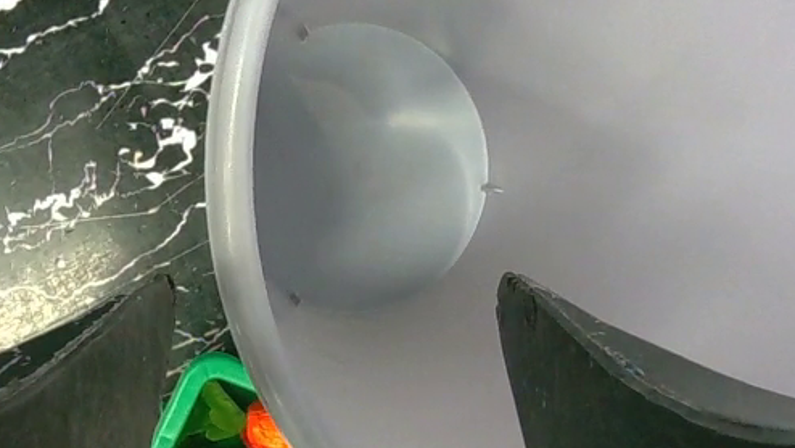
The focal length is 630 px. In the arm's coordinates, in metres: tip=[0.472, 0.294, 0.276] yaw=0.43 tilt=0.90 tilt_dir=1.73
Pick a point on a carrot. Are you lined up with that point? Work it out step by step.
Carrot: pixel (263, 437)
Going straight down, the gripper lands at: (211, 233)
Gap right in the picture ≈ 0.023 m
Gap up in the picture ≈ -0.116 m
Picture right, in the arm's axes = (cos(yaw), sin(yaw)) = (cos(0.43), sin(0.43)) = (0.909, 0.417)
Picture up, in the arm's axes = (-sin(yaw), cos(yaw)) = (-0.417, 0.909)
Move = gap right × picture right + gap up × picture up = 0.023 × (0.909, 0.417) + (-0.116) × (-0.417, 0.909) = (0.069, -0.096) m
Goal = tip + move = (0.472, 0.294) + (0.069, -0.096) = (0.541, 0.198) m
Distance to move = √(0.069² + (-0.096)²) = 0.118 m
Lined up (within 0.02 m)? 0.118 ≥ 0.02, so no
